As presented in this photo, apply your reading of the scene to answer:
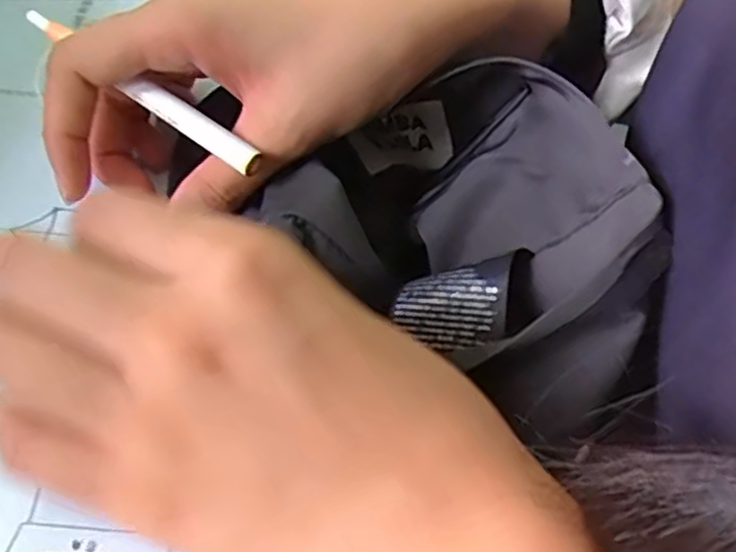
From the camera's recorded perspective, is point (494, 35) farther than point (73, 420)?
Yes

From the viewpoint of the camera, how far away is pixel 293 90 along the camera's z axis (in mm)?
224

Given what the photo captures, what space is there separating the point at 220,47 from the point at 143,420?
0.404 ft

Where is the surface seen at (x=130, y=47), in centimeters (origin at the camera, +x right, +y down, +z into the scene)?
(-7.4, -7.2, 22.3)

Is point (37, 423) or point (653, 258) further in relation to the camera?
point (653, 258)

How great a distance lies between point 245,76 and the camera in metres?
0.23

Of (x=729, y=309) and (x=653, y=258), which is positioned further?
(x=653, y=258)

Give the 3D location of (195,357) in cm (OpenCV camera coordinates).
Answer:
(-3.6, 1.7, 14.7)

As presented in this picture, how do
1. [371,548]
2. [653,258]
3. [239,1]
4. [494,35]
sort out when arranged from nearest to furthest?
1. [371,548]
2. [653,258]
3. [239,1]
4. [494,35]

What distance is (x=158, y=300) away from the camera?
0.15 meters

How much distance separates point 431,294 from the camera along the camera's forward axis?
0.705 ft

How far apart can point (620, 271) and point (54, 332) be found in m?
0.14

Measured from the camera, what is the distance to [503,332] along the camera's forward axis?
8.19 inches

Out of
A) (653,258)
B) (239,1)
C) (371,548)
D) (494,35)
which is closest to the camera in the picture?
(371,548)

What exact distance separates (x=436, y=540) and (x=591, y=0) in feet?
0.72

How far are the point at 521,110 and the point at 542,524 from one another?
14.6cm

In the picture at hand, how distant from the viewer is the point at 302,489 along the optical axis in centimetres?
14.8

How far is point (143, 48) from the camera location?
0.734ft

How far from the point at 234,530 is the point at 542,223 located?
0.13 m

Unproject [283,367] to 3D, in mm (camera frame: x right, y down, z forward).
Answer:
(-17, 19, 148)

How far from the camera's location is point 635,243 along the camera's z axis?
0.627 feet

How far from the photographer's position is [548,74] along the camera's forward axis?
9.05 inches

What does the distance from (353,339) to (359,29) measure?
11.3 cm
